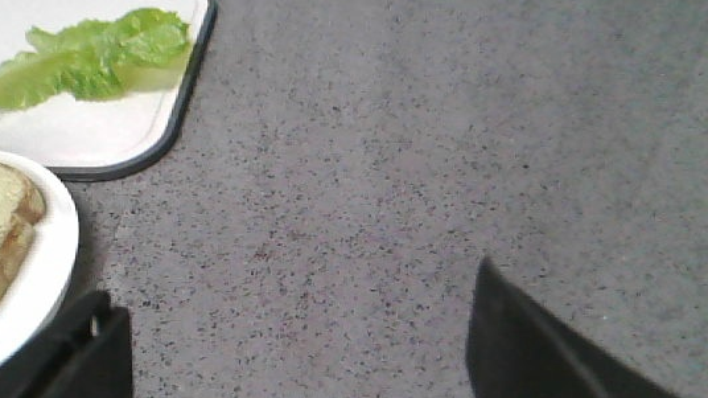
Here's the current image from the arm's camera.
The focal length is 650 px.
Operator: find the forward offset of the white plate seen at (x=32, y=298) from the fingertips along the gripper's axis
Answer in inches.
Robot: 7.2 inches.
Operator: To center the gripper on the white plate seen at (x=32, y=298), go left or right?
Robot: Left.
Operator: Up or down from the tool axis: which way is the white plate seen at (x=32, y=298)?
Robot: Down.
